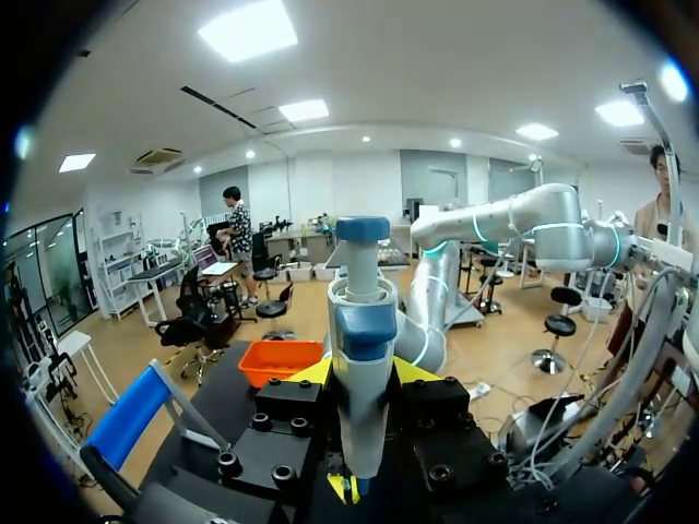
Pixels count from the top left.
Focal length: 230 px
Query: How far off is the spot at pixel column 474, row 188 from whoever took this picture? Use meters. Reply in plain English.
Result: The spot at pixel column 474, row 188 has a depth from the camera of 5.06 m.
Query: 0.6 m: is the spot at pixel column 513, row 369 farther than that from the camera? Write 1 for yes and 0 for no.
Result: 1
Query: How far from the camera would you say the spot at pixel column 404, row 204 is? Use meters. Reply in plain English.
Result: The depth of the spot at pixel column 404, row 204 is 5.16 m.
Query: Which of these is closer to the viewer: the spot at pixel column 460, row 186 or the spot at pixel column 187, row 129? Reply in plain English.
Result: Of the spot at pixel column 460, row 186 and the spot at pixel column 187, row 129, the shallower in depth is the spot at pixel column 187, row 129.
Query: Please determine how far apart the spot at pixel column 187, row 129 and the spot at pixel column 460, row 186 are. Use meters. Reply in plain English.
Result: The actual distance between the spot at pixel column 187, row 129 and the spot at pixel column 460, row 186 is close to 5.70 m.
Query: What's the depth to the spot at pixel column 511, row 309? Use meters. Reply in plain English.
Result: The spot at pixel column 511, row 309 sits 2.48 m from the camera.
